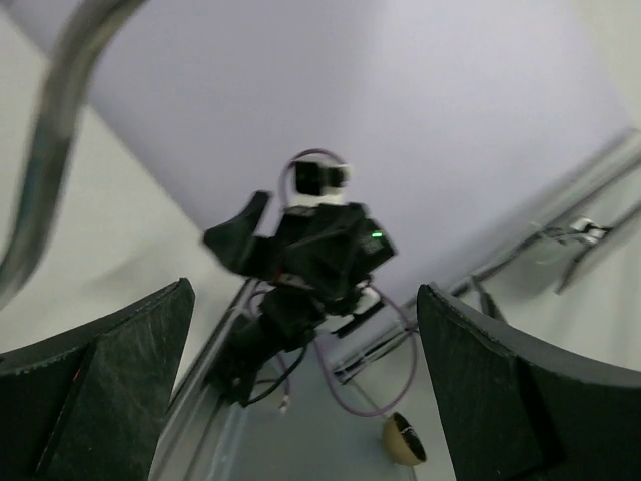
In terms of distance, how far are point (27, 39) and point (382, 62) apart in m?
0.66

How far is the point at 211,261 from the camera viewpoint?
74.9 centimetres

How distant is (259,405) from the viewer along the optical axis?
1.842 feet

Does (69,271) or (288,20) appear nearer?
(69,271)

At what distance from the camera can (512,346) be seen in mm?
86

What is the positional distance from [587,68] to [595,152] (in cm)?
17.1

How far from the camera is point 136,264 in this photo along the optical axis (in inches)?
21.23

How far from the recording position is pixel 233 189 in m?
0.83

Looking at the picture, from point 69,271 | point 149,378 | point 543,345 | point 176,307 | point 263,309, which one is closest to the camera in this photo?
point 543,345

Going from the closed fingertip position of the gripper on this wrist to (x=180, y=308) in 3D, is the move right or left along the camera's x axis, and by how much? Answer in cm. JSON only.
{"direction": "left", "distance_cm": 4.2}

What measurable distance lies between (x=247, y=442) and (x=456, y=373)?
17.75 inches

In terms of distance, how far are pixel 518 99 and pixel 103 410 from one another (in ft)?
2.96

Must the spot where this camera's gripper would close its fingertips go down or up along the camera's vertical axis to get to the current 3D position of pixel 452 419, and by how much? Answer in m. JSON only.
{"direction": "down", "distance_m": 0.032}

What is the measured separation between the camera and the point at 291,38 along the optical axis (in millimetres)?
767

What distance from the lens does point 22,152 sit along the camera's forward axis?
0.48 meters

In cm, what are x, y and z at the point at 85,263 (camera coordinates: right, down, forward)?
(-27.3, 2.3, 45.4)

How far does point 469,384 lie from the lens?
0.320 ft

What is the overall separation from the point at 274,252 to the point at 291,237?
27mm

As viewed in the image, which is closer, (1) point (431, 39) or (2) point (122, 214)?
(2) point (122, 214)

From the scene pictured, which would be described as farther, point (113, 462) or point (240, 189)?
point (240, 189)

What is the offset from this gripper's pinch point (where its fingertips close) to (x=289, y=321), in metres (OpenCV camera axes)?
(-0.033, 0.088, 0.381)

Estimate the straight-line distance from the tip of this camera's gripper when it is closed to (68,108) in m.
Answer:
0.14

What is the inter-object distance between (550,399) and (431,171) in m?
0.81

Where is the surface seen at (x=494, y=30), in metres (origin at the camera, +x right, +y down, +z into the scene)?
(0.345, -0.419, 0.764)

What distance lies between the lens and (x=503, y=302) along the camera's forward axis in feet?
3.02

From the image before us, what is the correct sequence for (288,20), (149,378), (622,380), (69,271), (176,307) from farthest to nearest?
(288,20) > (69,271) > (176,307) > (149,378) > (622,380)

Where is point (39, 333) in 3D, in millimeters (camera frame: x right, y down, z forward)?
(-250, 81, 347)
